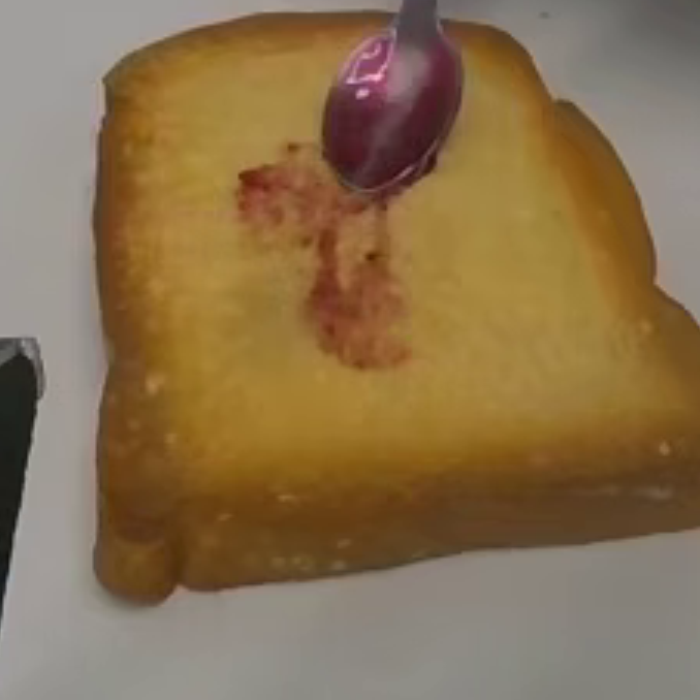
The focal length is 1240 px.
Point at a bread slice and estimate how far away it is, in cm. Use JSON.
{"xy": [447, 367], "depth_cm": 21.8}
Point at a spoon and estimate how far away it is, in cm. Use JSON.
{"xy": [394, 97], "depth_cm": 25.4}
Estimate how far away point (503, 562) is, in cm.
20.9
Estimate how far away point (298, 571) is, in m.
0.20
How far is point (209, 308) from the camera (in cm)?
22.5
